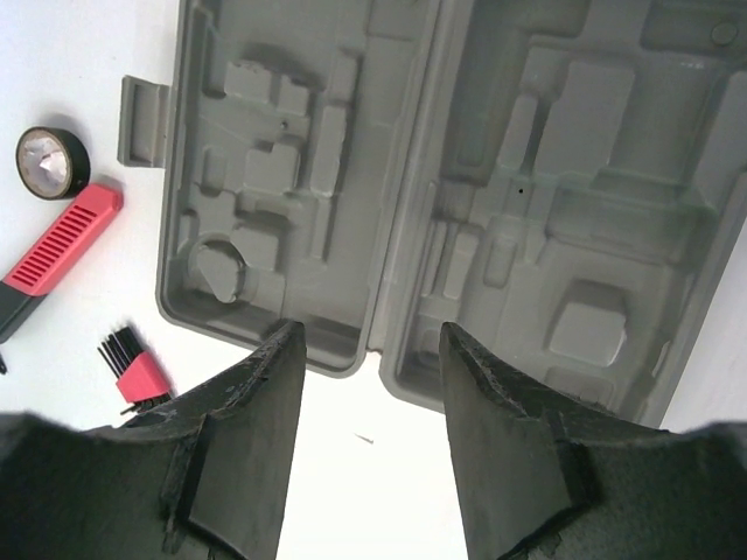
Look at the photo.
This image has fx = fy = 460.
Want the black tape roll farther from the image centre? Push it from which side, right or left? Answer: right
If this photo were mirrored left to right, would the black tape roll end up on the left half? Answer: no
Suppose a camera move to centre the grey tool case located at (517, 169) is too large. Which side of centre will the grey tool case located at (517, 169) end up on, left or right? Answer: left
